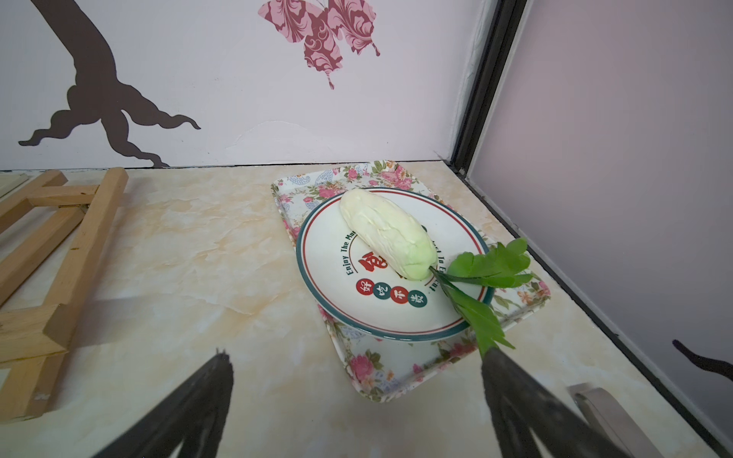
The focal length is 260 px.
What's the length of the vector from the white leafy vegetable at pixel [380, 229] to the plate at pixel [314, 254], in mm? 74
Who's farther from the camera here, the plate at pixel [314, 254] or the floral tray at pixel [369, 376]? plate
Looking at this photo, what's the depth of the white leafy vegetable at pixel [380, 229], in mm? 266
How far is the spot at [115, 40] beyond the spot at [421, 424] as seen from the camera, in mm? 180
ok so the spot at [256, 434] and the spot at [280, 85], which one is further away from the camera in this shot spot at [280, 85]
What depth would a depth sensor at the camera report for the spot at [264, 414], in mm? 177
What's nearer the camera in this picture, the spot at [376, 38] or the spot at [396, 262]? spot at [396, 262]
How far is the spot at [396, 262] to the floral tray at pixel [369, 376], in mm? 98
